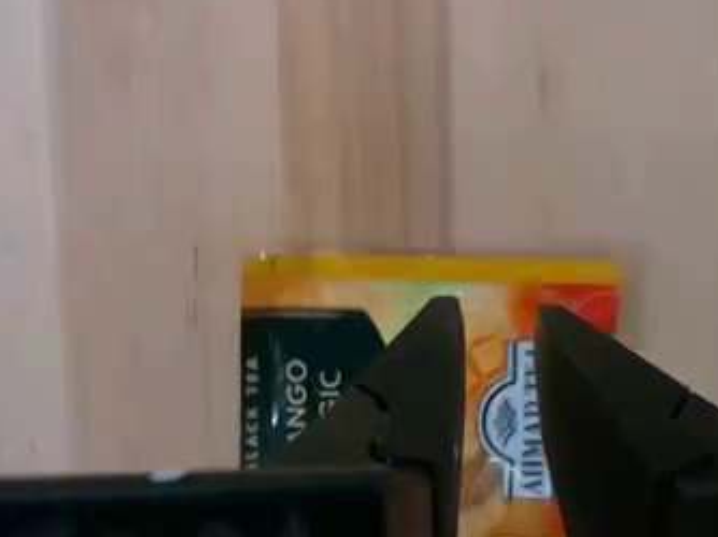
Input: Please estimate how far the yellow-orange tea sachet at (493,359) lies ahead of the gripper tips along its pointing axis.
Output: Approx. 3.7 centimetres.
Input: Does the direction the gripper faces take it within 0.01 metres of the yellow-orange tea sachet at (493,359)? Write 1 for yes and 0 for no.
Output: 0
